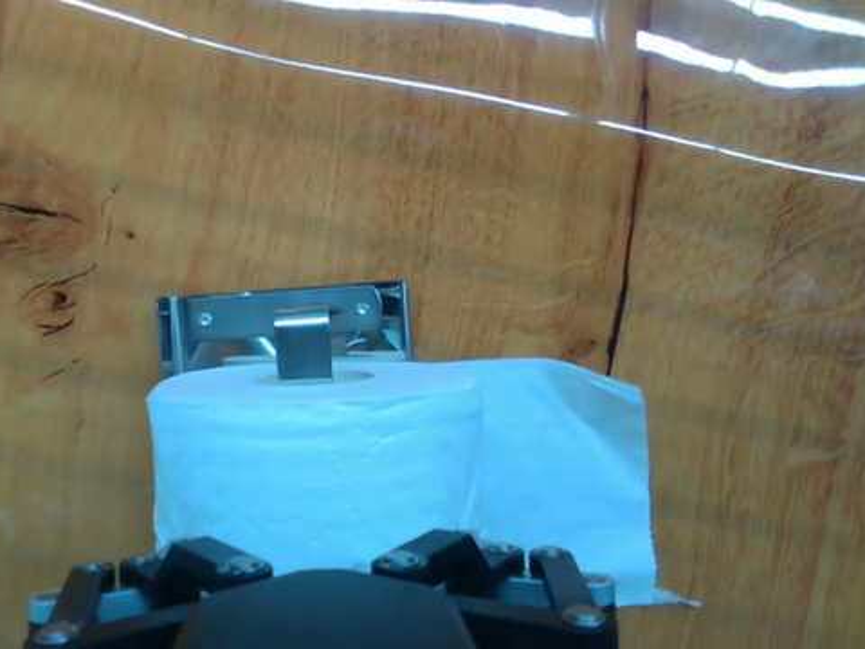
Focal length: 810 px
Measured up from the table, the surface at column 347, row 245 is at 0 mm.
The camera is 339 mm above the table.
